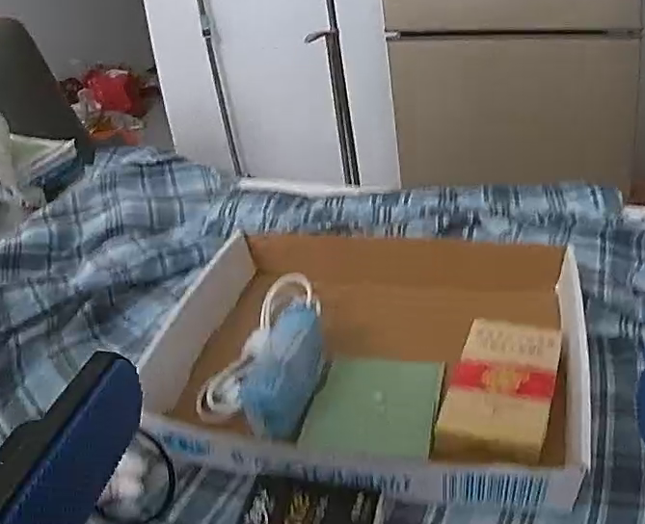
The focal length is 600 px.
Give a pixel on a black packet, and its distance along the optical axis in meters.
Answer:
[309,523], 0.259 meters

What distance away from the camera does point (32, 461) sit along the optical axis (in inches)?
3.06

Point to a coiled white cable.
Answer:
(232,383)

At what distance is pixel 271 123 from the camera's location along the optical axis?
1930 millimetres

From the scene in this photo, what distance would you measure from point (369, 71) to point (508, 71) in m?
0.675

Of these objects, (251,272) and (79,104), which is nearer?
(251,272)

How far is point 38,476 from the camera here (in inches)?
2.96

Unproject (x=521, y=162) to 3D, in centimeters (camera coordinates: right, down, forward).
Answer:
(42.7, -21.1, 121.5)

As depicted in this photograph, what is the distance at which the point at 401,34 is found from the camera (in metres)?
1.137

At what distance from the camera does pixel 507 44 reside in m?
1.078

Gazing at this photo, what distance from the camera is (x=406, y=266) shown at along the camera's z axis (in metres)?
0.418

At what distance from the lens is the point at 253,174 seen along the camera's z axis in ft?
6.770

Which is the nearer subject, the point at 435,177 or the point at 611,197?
the point at 611,197

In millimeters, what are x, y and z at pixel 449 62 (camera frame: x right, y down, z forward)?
(257, -405, 1138)

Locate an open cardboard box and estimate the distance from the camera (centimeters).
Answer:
[387, 277], 42.7 centimeters

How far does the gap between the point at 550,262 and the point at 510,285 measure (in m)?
0.034

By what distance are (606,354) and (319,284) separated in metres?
0.212

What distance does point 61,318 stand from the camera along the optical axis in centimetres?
43.3

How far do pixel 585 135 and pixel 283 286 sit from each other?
96.4cm

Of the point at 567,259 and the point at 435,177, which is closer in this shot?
the point at 567,259
